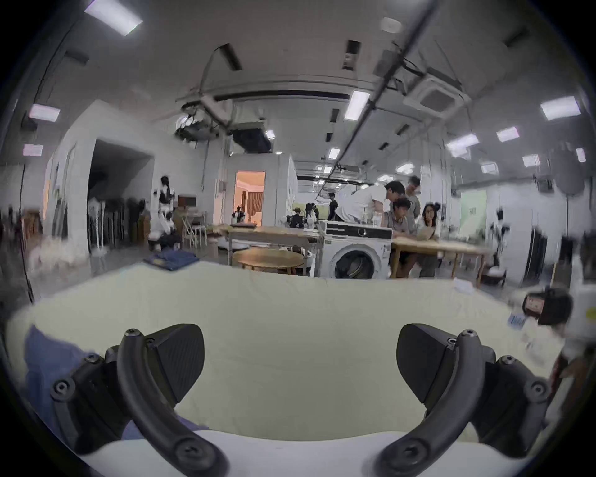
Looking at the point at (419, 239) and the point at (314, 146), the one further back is the point at (314, 146).
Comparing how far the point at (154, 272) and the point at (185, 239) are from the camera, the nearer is the point at (154, 272).
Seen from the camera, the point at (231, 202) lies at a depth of 20.1 feet.
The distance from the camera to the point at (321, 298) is 2.2 feet.
